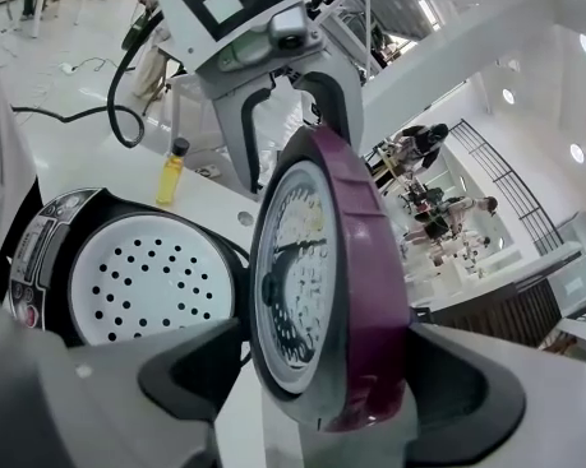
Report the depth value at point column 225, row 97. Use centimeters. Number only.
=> 12.8
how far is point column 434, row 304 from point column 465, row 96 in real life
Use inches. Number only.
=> 229.2
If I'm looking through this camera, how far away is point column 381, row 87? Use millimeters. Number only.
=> 770
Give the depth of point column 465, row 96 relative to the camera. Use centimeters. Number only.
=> 329.4
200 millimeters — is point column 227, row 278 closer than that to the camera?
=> No.
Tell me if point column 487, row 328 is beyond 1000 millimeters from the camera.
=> Yes.
